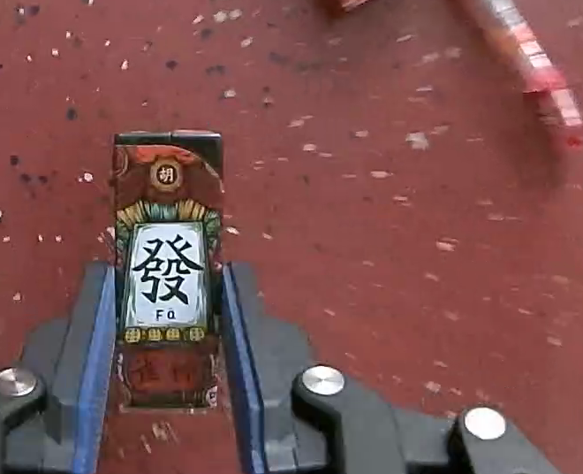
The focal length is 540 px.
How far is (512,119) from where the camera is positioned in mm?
183

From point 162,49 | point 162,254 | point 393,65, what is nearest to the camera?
point 162,254

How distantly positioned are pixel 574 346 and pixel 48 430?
0.725 ft

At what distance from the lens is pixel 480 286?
19.1 centimetres

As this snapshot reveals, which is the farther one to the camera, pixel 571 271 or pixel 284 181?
pixel 571 271

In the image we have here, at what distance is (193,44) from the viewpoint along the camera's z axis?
141 mm

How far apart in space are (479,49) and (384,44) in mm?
39

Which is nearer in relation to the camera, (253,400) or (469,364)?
(253,400)

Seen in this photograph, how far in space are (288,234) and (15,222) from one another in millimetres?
78

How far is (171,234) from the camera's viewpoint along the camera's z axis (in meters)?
0.116

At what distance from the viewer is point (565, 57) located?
0.189 m

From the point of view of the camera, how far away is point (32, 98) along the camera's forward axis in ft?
0.423

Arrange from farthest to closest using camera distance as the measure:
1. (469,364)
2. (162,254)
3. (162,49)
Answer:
(469,364)
(162,49)
(162,254)

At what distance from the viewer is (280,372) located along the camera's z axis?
89 millimetres

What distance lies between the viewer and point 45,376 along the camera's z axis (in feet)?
0.263

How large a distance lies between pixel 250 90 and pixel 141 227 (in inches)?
2.20

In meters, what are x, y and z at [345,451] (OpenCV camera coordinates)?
(0.009, 0.030, 0.072)

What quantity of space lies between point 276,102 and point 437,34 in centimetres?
6.1

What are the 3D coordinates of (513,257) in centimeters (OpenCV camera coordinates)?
(8.4, 1.0, 19.4)

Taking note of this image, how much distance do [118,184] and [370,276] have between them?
0.090 meters

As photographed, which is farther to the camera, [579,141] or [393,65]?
[579,141]

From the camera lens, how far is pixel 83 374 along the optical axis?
0.269 feet

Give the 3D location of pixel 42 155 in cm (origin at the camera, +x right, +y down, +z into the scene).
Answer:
(-6.6, -2.1, 13.3)
